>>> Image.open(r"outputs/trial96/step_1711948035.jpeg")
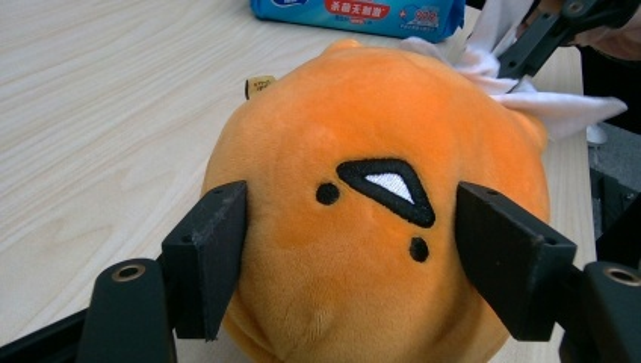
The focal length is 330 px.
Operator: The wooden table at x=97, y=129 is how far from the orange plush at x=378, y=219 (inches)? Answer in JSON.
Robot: {"estimate_in": 7.6}
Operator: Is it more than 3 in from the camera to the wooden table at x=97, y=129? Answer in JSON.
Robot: {"estimate": true}
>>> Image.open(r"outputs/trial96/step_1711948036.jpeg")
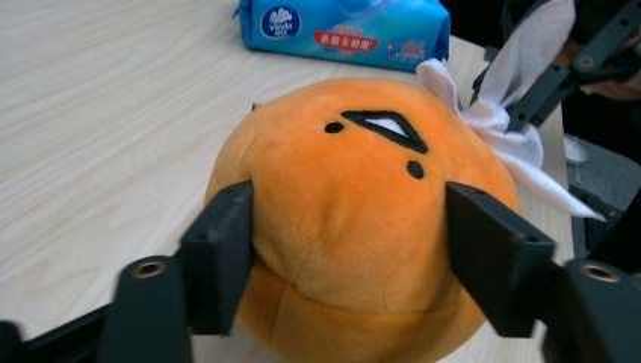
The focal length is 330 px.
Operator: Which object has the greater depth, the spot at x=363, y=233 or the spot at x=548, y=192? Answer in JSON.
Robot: {"estimate": "spot at x=548, y=192"}
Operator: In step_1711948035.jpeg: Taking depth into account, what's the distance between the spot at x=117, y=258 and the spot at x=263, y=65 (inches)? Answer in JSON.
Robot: {"estimate_in": 7.0}
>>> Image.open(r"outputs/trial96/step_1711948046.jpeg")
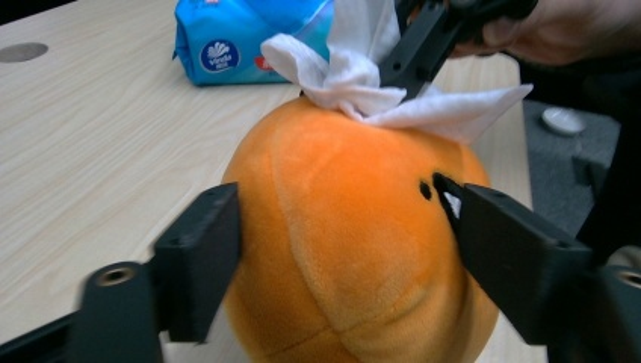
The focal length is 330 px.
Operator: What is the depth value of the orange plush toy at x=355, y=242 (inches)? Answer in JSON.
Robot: {"estimate_in": 3.7}
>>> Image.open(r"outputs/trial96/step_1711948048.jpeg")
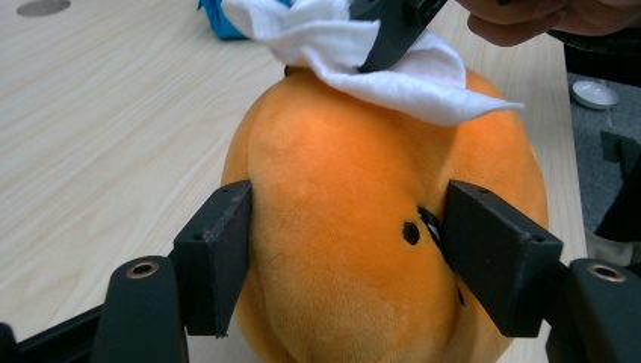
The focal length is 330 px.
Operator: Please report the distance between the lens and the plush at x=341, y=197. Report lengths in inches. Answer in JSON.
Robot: {"estimate_in": 3.1}
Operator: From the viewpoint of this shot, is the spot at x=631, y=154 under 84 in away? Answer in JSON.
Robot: {"estimate": true}
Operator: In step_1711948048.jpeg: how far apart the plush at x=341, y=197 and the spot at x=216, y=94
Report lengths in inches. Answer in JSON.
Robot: {"estimate_in": 8.3}
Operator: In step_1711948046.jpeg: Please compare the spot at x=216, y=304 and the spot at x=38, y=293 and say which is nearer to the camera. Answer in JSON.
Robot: {"estimate": "spot at x=216, y=304"}
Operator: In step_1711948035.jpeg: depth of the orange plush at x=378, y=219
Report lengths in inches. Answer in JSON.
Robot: {"estimate_in": 3.3}
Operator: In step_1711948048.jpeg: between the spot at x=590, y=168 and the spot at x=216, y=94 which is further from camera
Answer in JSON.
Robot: {"estimate": "spot at x=590, y=168"}
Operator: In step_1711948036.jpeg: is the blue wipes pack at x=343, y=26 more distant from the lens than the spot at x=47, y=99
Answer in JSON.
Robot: {"estimate": true}
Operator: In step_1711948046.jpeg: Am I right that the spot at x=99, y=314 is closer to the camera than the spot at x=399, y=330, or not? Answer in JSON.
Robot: {"estimate": true}
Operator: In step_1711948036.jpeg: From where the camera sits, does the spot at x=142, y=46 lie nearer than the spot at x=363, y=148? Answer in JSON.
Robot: {"estimate": false}
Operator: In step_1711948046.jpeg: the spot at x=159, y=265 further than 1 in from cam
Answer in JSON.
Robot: {"estimate": true}
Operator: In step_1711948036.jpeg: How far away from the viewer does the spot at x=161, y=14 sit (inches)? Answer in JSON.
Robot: {"estimate_in": 13.1}
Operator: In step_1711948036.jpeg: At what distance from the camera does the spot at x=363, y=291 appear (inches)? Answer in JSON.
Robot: {"estimate_in": 3.2}
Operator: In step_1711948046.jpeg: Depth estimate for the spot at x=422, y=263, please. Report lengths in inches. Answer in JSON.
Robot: {"estimate_in": 3.8}
